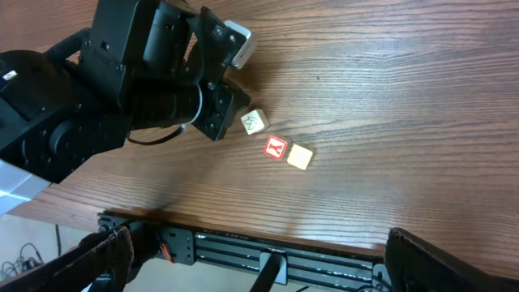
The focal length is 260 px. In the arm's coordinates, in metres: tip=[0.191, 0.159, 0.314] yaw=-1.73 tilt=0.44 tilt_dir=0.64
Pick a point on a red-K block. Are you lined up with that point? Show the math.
Red-K block: pixel (276, 145)
Where the gripper would land: (327, 142)
Error right in the image ~ -0.071 m
Error up in the image ~ -0.004 m
Image right, in the arm's axes = (cos(yaw), sin(yaw)) = (cos(-1.73), sin(-1.73)) = (-0.159, -0.987)
Image up, in the arm's axes = (-sin(yaw), cos(yaw)) = (0.987, -0.159)
Move = error right * image right + error up * image up = -0.071 * (-0.159, -0.987) + (-0.004) * (0.987, -0.159) = (0.007, 0.071) m
Target = tip + move = (0.191, 0.159) + (0.007, 0.071) = (0.198, 0.230) m
Length of the move = sqrt(0.007**2 + 0.071**2) = 0.071 m
Lined up (within 0.02 m)? 0.071 >= 0.02, so no
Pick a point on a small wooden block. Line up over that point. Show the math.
Small wooden block: pixel (300, 156)
Where the gripper would land: (327, 142)
Error right in the image ~ -0.035 m
Error up in the image ~ -0.020 m
Image right, in the arm's axes = (cos(yaw), sin(yaw)) = (cos(-1.73), sin(-1.73)) = (-0.159, -0.987)
Image up, in the arm's axes = (-sin(yaw), cos(yaw)) = (0.987, -0.159)
Move = error right * image right + error up * image up = -0.035 * (-0.159, -0.987) + (-0.020) * (0.987, -0.159) = (-0.014, 0.038) m
Target = tip + move = (0.191, 0.159) + (-0.014, 0.038) = (0.177, 0.197) m
Length of the move = sqrt((-0.014)**2 + 0.038**2) = 0.040 m
Lined up before the move (within 0.02 m)? 0.040 >= 0.02, so no
